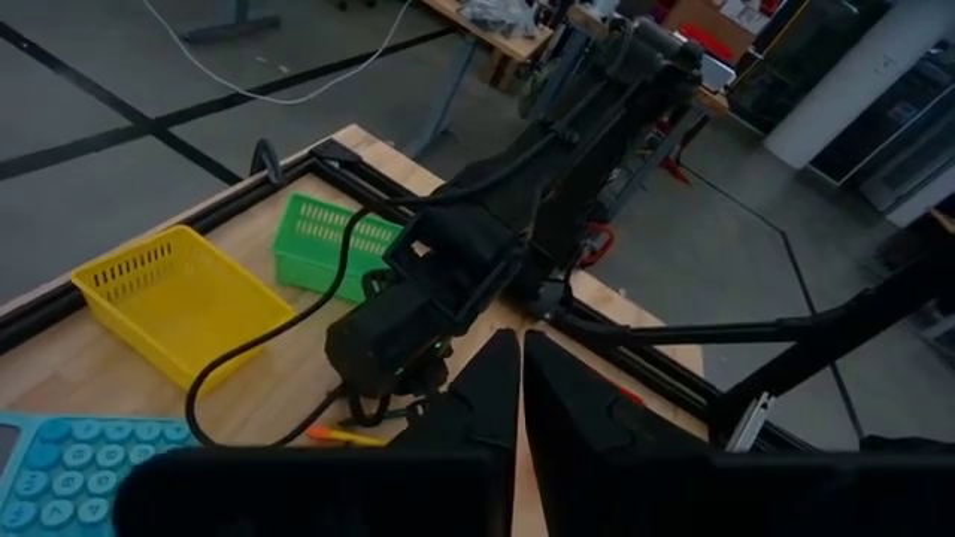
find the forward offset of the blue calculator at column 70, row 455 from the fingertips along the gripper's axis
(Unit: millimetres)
About 180 mm.
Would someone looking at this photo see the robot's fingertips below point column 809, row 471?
No.
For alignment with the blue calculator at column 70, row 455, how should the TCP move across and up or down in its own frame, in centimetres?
30.5 cm to the left and 18.5 cm down.
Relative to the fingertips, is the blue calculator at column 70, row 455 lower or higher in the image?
Lower.
